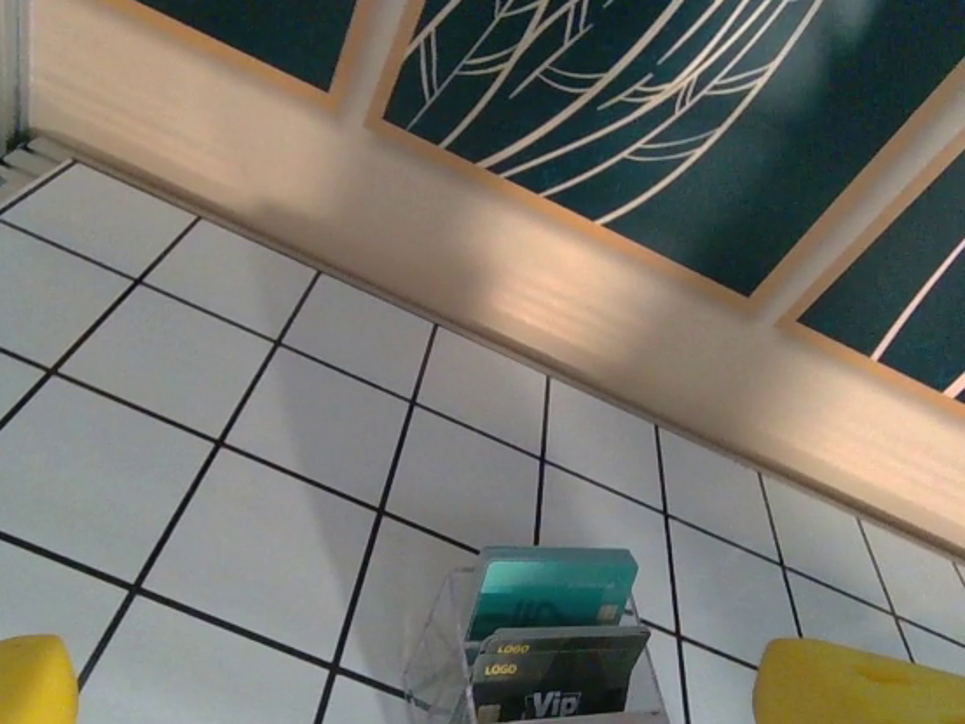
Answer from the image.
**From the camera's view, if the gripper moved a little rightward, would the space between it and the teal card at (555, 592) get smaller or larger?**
smaller

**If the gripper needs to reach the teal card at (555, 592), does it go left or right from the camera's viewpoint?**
right

